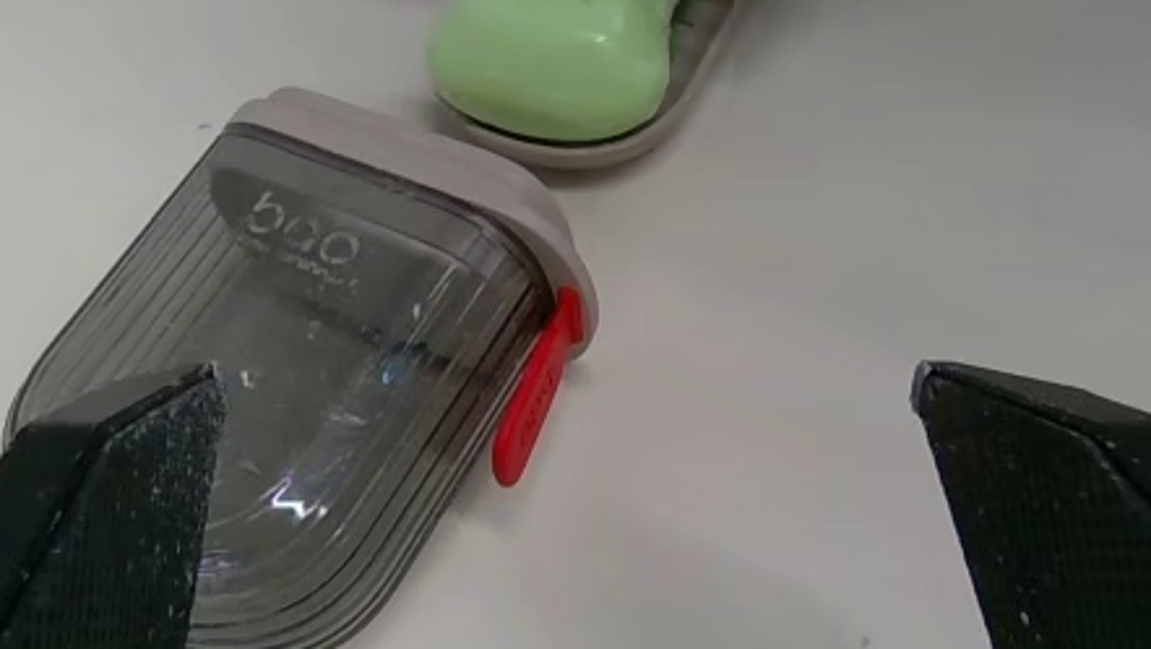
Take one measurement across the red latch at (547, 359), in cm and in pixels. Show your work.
Physical span ~ 3.3 cm
Opposite edges: (497, 480), (577, 290)
Span in pixels = sqrt((577 - 497)**2 + (480 - 290)**2) = 206 px
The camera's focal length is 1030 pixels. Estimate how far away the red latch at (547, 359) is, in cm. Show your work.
Distance from the camera = focal length * physical span / span in pixels = 1030 * 3.3 / 206 = 16.5 cm
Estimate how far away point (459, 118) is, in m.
0.210
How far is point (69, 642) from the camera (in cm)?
6.7
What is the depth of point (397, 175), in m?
0.165
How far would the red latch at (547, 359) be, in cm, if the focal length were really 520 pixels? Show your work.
Distance from the camera = focal length * physical span / span in pixels = 520 * 3.3 / 206 = 8.3 cm
